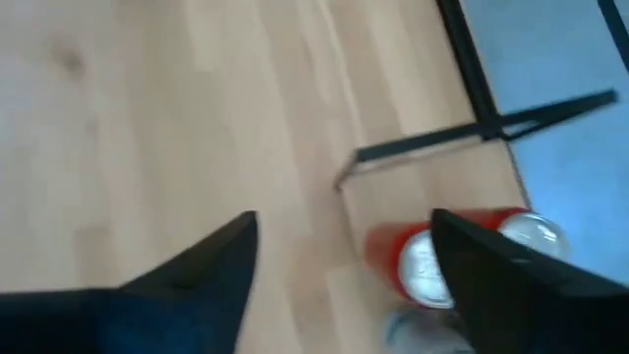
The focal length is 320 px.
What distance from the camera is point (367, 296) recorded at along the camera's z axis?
1.239 feet

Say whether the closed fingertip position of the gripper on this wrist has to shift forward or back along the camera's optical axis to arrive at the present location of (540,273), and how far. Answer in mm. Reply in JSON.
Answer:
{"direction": "back", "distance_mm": 47}

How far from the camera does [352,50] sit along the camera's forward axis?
0.415 m

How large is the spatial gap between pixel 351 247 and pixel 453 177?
0.142 meters

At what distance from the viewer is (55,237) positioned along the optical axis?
37.6 centimetres

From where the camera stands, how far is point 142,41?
40.9 cm

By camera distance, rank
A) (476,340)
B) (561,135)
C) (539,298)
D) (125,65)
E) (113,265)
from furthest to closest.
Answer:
(561,135) > (125,65) > (113,265) > (476,340) > (539,298)

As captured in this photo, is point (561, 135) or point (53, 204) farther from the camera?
point (561, 135)

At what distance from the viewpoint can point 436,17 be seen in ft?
1.390

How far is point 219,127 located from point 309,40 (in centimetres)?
16.2

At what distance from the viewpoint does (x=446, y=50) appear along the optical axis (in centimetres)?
41.8

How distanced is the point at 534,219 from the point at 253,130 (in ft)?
0.995

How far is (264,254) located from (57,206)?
0.256 m

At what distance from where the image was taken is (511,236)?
0.736 ft

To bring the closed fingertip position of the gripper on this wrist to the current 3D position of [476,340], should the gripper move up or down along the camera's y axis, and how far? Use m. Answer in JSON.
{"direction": "down", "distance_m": 0.023}

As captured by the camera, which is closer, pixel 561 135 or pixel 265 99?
pixel 265 99

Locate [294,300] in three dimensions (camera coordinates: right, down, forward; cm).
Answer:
(-2.3, 14.4, 37.5)

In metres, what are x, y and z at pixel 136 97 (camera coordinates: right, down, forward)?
(-0.224, -0.101, 0.399)

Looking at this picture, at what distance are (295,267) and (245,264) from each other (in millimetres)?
299

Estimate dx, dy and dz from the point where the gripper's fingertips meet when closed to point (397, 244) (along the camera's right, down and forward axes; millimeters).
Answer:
(51, 30, 126)

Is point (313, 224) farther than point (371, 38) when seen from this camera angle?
No

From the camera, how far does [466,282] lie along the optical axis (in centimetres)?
8.4

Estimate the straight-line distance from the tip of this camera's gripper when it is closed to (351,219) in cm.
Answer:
23.8

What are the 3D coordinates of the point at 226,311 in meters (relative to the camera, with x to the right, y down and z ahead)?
(-0.022, 0.034, 0.081)

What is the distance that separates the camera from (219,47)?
0.411 metres

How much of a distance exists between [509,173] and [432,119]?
0.110 metres

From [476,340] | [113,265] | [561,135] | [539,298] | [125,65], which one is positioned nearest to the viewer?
[539,298]
